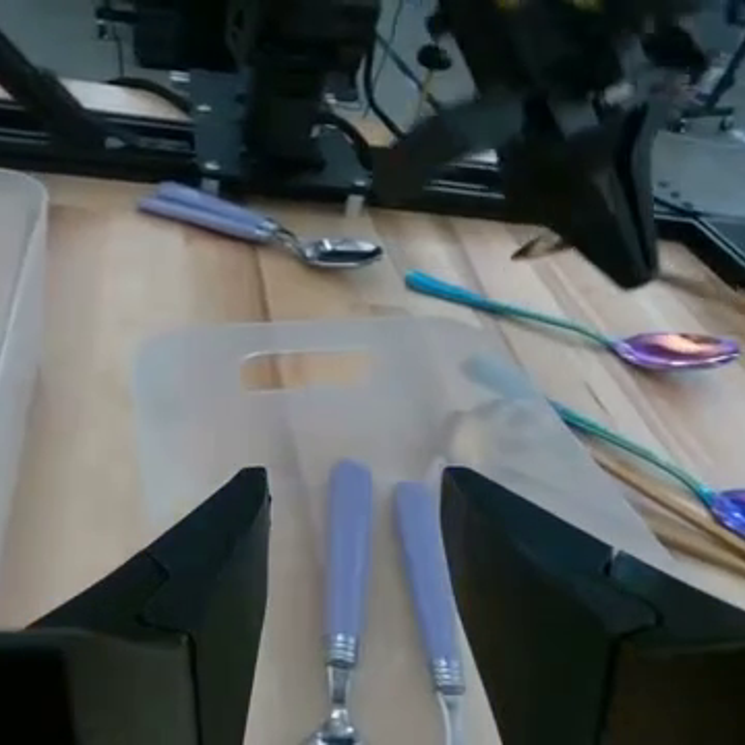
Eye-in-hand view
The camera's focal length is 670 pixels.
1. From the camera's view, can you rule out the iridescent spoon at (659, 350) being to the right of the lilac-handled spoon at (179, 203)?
No.
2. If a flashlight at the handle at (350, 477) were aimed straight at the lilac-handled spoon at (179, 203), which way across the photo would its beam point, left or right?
Left.
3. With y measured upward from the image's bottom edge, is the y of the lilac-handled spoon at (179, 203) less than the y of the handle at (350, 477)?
No.
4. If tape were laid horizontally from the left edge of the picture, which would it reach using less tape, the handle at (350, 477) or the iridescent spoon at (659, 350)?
The handle.
